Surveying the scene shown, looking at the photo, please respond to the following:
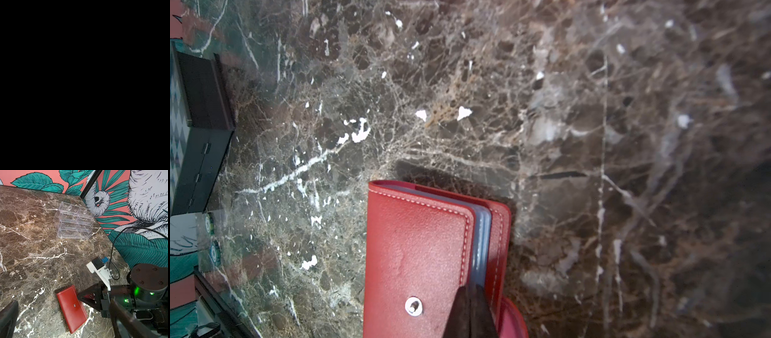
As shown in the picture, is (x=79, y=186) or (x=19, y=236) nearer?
(x=19, y=236)

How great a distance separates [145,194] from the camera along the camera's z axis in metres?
0.602

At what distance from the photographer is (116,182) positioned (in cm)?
65.8

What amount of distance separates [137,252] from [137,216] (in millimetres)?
207

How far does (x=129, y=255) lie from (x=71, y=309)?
1.896 ft

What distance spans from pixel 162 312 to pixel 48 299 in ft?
0.918

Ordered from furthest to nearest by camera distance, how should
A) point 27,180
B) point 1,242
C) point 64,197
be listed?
point 64,197, point 27,180, point 1,242

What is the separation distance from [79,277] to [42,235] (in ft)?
0.726

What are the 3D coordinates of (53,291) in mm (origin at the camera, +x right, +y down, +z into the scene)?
(-100, 113, 293)

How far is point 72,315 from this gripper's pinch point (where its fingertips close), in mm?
226

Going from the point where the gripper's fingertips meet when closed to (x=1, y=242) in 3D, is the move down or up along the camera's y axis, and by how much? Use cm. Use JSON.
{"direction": "up", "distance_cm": 8.3}

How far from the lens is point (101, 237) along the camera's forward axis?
64.2 centimetres

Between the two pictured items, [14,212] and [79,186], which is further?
[79,186]

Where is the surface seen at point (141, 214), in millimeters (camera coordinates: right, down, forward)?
(323, -215, 639)

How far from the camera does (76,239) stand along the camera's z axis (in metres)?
0.484

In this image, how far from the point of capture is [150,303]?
26.0cm

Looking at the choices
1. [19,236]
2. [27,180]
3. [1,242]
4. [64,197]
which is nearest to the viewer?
[1,242]

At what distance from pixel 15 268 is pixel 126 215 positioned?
27.30 inches

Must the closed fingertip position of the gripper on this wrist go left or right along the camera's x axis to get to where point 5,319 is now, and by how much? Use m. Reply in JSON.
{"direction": "left", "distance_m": 0.039}

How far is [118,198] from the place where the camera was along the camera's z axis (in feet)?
2.224

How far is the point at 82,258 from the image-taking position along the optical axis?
44.8 centimetres

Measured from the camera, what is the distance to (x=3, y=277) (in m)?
0.219

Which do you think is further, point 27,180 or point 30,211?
point 27,180

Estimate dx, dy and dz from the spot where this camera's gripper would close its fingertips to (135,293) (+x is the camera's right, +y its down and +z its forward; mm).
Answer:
(130, 33, 148)

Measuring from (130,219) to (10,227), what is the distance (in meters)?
0.679

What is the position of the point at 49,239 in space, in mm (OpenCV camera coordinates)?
(-146, -57, 374)

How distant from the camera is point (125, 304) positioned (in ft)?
0.899
